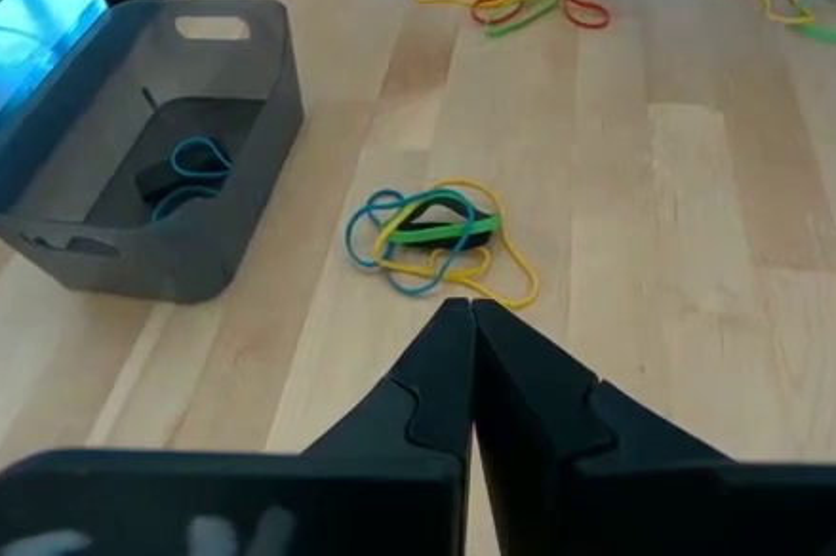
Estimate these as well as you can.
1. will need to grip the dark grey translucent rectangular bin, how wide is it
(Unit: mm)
218mm.
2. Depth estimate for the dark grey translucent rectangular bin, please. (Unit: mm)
466mm.
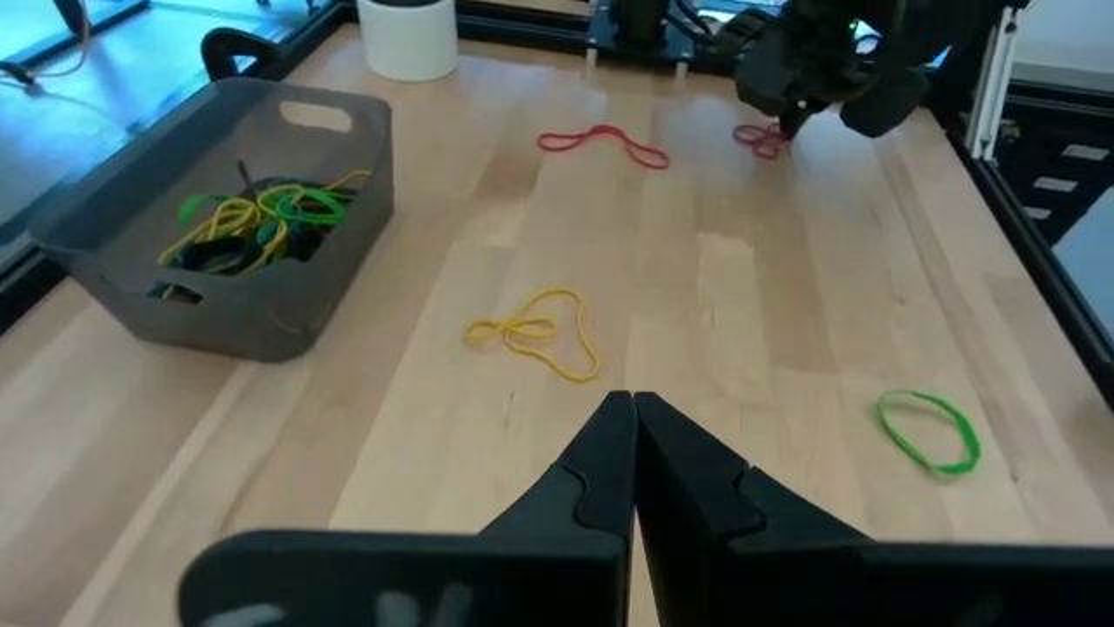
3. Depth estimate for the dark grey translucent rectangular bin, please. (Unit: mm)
439mm.
